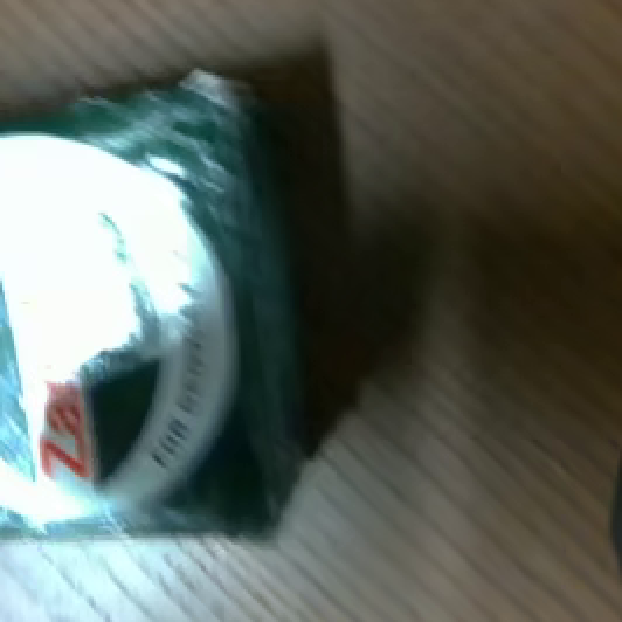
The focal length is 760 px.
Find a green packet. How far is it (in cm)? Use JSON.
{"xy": [61, 237], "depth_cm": 10.1}
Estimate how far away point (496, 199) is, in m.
0.112
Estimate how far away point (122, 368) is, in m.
0.102
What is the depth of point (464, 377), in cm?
11.7
